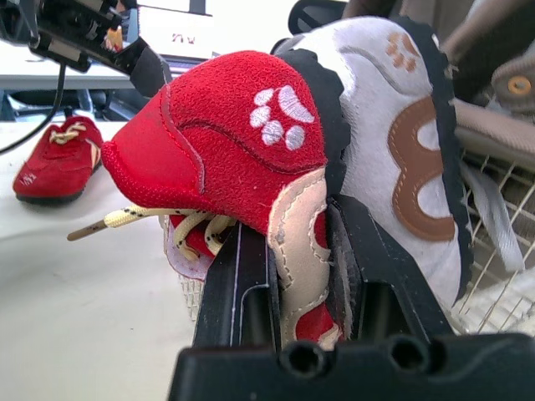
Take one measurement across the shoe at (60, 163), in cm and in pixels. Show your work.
Actual size ≈ 7.1 cm
Endpoints: (35, 147), (87, 180)
Size in pixels = √((87 - 35)² + (180 - 147)²) = 62 px
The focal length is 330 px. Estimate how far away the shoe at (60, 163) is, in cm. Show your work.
Depth = focal length × actual size / size in pixels = 330 × 7.1 / 62 = 37.8 cm
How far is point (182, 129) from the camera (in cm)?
7.6
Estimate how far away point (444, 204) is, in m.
0.12
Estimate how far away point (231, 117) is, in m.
0.07
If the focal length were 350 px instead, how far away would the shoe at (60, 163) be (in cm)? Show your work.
Depth = focal length × actual size / size in pixels = 350 × 7.1 / 62 = 40.1 cm
